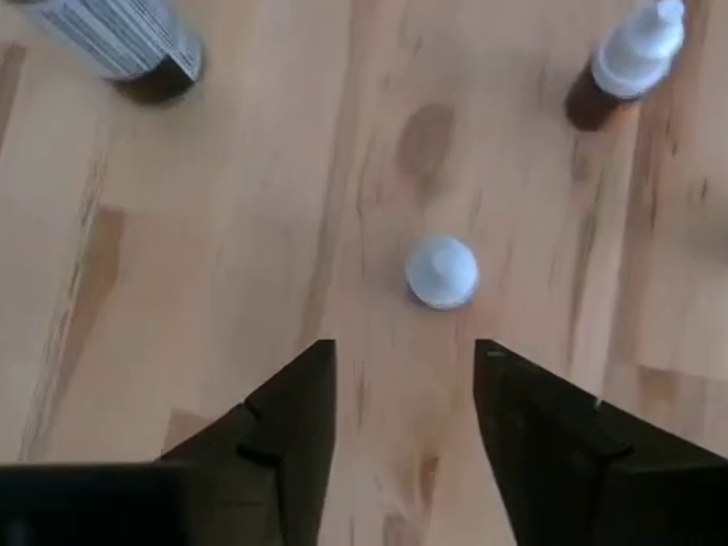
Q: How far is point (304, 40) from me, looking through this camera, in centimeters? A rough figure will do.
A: From the viewpoint of this photo, point (304, 40) is 17 cm away.
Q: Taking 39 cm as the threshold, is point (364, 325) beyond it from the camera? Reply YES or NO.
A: NO
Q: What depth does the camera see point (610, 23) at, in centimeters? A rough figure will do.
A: Measured from the camera, point (610, 23) is 16 cm away.
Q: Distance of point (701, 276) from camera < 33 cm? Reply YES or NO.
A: YES
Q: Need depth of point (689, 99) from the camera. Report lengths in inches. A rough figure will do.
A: The distance between the lens and point (689, 99) is 6 in.
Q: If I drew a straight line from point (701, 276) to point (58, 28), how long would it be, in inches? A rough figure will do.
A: Between point (701, 276) and point (58, 28), the distance is 8 in.
